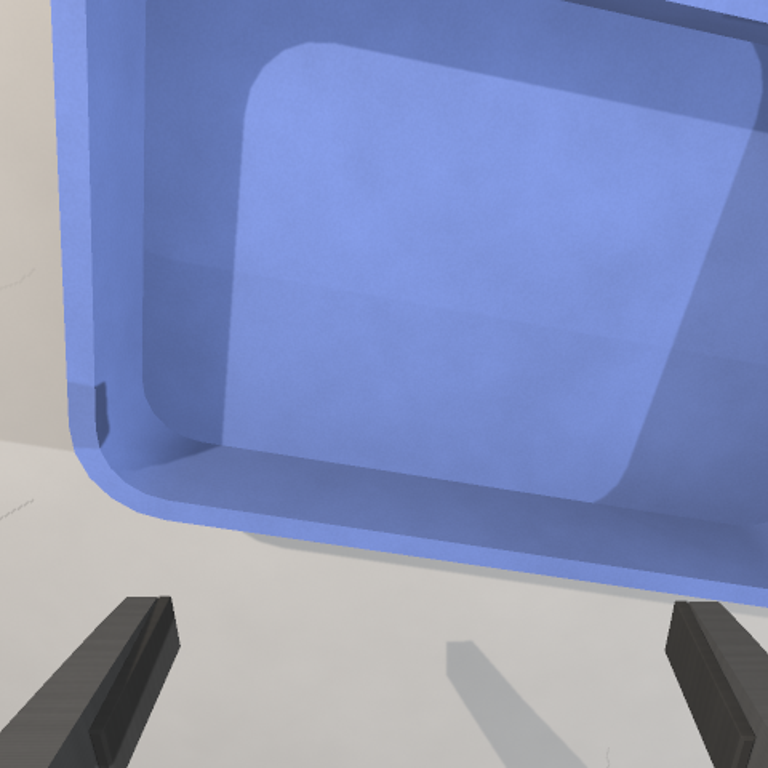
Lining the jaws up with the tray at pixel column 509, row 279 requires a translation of 2 cm right and 5 cm up.
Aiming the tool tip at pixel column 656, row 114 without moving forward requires 6 cm right and 9 cm up.
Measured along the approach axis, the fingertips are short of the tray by 8 cm.
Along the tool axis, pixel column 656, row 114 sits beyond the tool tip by 8 cm.
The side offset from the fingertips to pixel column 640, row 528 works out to 7 cm right.
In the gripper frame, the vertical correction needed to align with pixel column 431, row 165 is 8 cm up.
